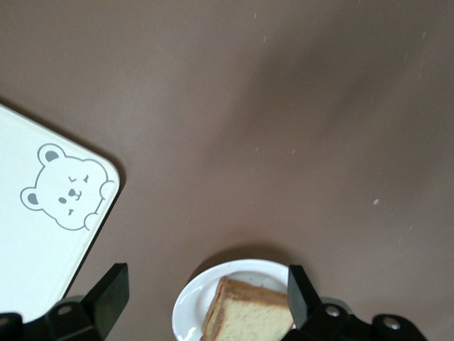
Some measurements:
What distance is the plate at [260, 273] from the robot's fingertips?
approx. 271 millimeters
